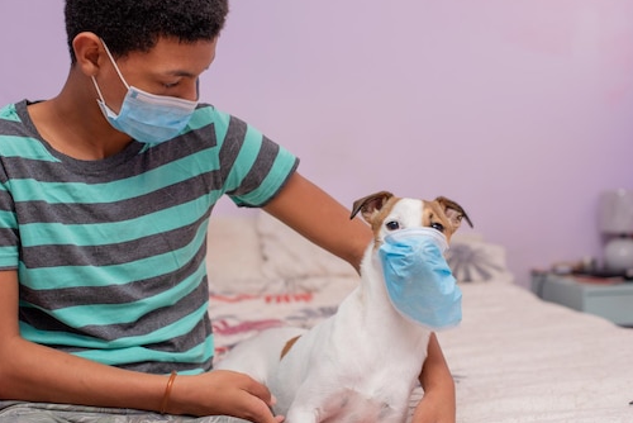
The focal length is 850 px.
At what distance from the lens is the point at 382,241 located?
4.70ft

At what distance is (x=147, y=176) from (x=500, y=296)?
2.12m

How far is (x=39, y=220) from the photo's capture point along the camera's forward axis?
1.32 m

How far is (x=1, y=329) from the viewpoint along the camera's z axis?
1.25 m

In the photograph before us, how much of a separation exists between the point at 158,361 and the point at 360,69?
2.76 meters

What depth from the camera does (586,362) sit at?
2.11 m

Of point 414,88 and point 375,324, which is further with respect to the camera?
point 414,88

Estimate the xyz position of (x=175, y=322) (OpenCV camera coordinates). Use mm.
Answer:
(-237, 186, 1425)

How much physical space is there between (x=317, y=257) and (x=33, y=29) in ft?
5.23

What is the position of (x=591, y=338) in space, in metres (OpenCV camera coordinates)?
(0.78, 0.36, 2.44)

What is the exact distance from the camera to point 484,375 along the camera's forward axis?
201 centimetres

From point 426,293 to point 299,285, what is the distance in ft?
6.87

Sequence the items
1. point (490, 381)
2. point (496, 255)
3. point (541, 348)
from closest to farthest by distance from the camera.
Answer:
point (490, 381), point (541, 348), point (496, 255)

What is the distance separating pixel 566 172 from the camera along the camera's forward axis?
4190 mm

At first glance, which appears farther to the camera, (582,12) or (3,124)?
(582,12)

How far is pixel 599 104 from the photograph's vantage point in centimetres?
421

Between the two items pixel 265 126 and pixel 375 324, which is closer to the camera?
pixel 375 324

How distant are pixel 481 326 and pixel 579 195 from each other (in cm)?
172

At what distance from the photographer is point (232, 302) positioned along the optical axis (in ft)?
10.2

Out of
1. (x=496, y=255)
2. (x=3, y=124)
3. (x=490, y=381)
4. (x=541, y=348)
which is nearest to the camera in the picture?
(x=3, y=124)

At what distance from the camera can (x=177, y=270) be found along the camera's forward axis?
56.8 inches

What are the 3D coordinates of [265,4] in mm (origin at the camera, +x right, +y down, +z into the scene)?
(-232, -933, 3858)

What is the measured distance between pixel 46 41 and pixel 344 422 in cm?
281
